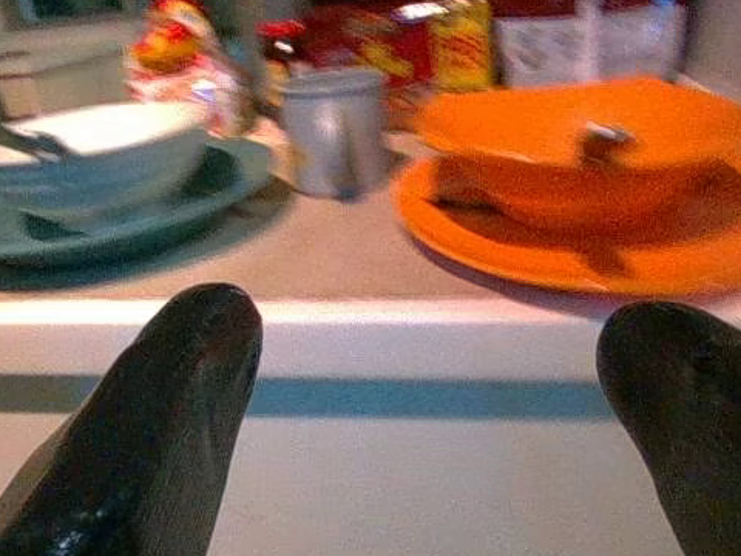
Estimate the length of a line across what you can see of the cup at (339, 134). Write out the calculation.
True size ≈ 6.4 cm
Edges: (289, 138), (383, 131)
Size in the image = √((383 − 289)² + (138 − 131)²) = 94 px
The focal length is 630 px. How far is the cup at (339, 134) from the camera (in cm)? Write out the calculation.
Distance from the camera = focal length × true size ÷ size in the image = 630 × 6.4 ÷ 94 = 42.9 cm
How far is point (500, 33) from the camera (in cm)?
54.1
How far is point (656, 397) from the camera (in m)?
0.09
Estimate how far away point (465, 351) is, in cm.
27.2
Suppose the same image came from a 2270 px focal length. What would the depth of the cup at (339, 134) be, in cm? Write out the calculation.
Distance from the camera = focal length × true size ÷ size in the image = 2270 × 6.4 ÷ 94 = 154.6 cm
